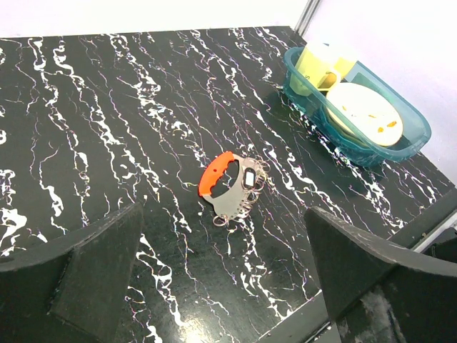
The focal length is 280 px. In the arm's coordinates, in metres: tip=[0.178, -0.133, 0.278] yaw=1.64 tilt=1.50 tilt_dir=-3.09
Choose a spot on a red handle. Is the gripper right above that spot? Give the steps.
Red handle: pixel (216, 168)
Going straight down, the gripper lands at: (172, 307)
Offset right in the picture ≈ 0.050 m
Offset up in the picture ≈ 0.234 m
Picture right, in the arm's axes = (cos(yaw), sin(yaw)) = (cos(1.64), sin(1.64)) = (-0.069, 0.998)
Picture up, in the arm's axes = (-sin(yaw), cos(yaw)) = (-0.998, -0.069)
Move = offset right · picture right + offset up · picture up = 0.050 · (-0.069, 0.998) + 0.234 · (-0.998, -0.069) = (-0.237, 0.034) m
New position = tip + move = (0.178, -0.133) + (-0.237, 0.034) = (-0.059, -0.099) m
Distance to move = √((-0.237)² + 0.034²) = 0.239 m
Lined up (within 0.02 m)? 0.239 ≥ 0.02, so no
